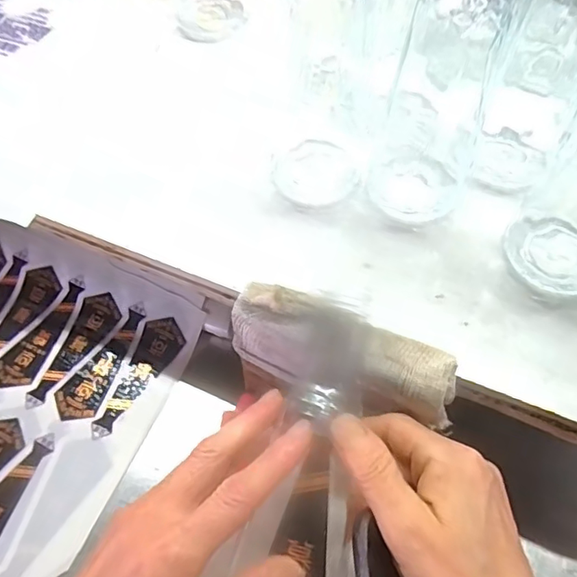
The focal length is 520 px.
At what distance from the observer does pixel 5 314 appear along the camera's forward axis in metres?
0.457

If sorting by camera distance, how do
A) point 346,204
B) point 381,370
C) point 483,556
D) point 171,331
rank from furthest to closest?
point 171,331
point 346,204
point 381,370
point 483,556

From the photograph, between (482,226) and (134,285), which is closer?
(482,226)

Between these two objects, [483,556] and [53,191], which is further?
[53,191]

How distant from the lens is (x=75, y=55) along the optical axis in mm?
462

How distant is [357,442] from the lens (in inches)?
9.61

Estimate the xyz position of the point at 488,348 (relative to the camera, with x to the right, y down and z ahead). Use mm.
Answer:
(119, 36, 309)

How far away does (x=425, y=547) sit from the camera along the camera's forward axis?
0.713 ft

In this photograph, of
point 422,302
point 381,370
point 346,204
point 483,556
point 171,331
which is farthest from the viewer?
point 171,331

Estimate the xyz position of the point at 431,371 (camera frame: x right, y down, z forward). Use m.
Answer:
(0.074, 0.043, 0.270)

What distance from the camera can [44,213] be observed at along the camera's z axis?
1.212 ft

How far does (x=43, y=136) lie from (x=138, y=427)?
0.243 m

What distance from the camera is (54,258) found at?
46.8 cm

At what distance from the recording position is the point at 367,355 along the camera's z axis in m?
0.276

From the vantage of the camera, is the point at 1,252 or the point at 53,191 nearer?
the point at 53,191

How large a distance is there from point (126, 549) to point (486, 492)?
16.1cm

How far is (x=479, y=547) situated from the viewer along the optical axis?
215 millimetres

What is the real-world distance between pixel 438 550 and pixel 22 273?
0.416 m

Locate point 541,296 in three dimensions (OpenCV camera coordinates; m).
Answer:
(0.158, 0.005, 0.326)

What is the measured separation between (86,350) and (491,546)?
341 mm

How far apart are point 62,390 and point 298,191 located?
0.812ft

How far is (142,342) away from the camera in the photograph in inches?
17.21
